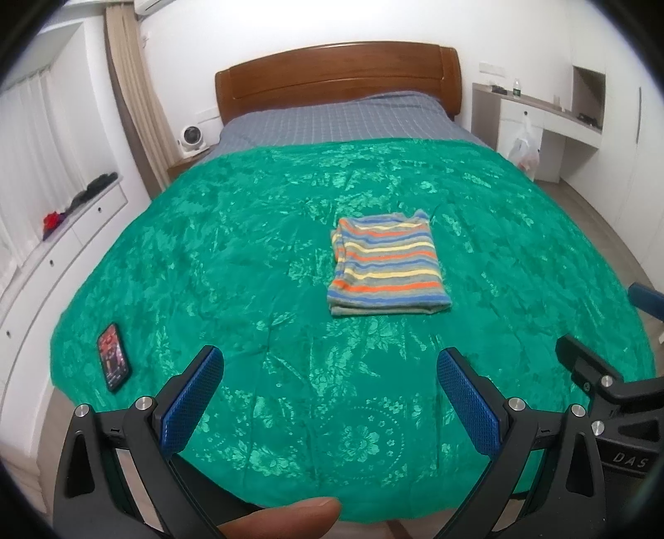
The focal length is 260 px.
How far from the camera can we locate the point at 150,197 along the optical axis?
1868 mm

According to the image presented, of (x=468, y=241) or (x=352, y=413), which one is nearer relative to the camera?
(x=352, y=413)

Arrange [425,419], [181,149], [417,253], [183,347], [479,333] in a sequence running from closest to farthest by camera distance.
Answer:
[425,419] < [479,333] < [183,347] < [417,253] < [181,149]

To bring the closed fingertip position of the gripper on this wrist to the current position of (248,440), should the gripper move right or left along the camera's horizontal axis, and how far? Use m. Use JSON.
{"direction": "left", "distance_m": 0.103}

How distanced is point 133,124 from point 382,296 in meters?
2.38

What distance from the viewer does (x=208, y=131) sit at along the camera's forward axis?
178.9 cm

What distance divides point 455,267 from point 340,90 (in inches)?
64.92

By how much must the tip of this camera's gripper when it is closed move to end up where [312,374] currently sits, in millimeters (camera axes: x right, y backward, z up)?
(-21, -189, -96)

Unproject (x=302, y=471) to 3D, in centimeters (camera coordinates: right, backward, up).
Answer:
(-3.1, -23.9, -23.5)

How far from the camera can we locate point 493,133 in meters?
1.33

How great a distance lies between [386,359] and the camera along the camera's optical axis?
1.052ft

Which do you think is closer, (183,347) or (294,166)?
(183,347)

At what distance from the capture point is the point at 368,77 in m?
1.38

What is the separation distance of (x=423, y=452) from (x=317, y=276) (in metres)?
0.33

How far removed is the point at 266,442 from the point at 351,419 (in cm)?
11.2

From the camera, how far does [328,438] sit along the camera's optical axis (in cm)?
26.2

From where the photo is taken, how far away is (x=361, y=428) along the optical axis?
10.43 inches

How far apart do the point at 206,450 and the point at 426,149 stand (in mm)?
1106

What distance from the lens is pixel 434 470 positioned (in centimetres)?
21.1

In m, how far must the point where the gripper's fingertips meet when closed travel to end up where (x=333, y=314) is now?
0.25

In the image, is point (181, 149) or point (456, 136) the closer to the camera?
point (456, 136)

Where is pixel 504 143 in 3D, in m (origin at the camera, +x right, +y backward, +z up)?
(1.206, -1.272, 0.904)

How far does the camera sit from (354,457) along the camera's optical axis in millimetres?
243

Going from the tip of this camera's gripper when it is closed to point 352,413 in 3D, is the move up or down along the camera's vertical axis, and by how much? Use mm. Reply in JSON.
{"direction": "down", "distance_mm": 134}

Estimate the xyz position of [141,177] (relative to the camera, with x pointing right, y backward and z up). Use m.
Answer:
(-1.682, -1.725, 0.876)

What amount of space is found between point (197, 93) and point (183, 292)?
81.23 inches

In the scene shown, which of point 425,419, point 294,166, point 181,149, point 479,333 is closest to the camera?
point 425,419
